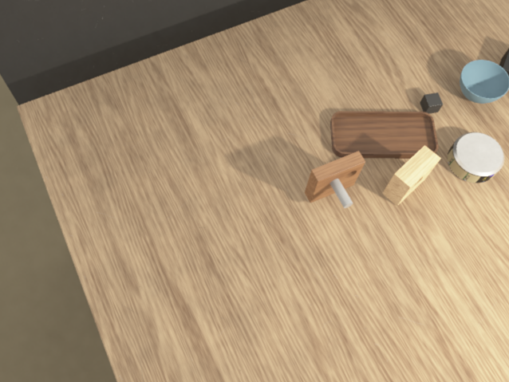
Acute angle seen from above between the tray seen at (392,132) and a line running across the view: 1°
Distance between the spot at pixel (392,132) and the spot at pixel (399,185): 0.141 meters
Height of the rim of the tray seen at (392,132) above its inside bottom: 0.011 meters
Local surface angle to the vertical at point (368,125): 90°
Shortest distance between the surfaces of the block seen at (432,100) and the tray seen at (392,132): 0.006 meters
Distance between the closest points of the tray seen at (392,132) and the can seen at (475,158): 0.020 meters
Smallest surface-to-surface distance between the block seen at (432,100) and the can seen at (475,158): 0.068 meters
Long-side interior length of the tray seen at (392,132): 0.174 meters
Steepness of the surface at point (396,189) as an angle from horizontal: 90°
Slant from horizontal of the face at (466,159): 1°
